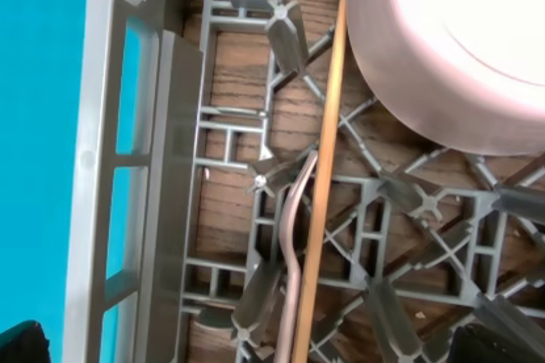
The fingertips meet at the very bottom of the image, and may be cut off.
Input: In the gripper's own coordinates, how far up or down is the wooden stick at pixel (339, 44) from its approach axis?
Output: up: 5.2 cm
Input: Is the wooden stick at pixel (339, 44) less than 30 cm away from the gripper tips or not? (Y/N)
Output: Y
